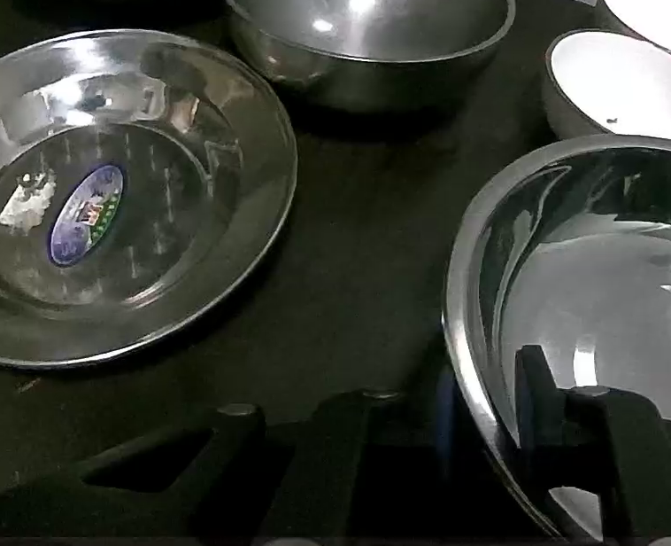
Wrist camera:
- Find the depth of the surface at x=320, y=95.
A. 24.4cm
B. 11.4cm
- A
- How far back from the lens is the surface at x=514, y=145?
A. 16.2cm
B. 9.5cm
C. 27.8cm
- C
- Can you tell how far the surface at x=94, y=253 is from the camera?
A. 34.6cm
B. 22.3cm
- B
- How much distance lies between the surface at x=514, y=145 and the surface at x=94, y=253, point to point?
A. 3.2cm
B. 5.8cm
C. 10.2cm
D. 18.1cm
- D
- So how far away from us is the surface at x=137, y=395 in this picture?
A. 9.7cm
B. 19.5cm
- B
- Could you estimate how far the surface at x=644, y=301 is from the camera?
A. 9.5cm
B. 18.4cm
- B
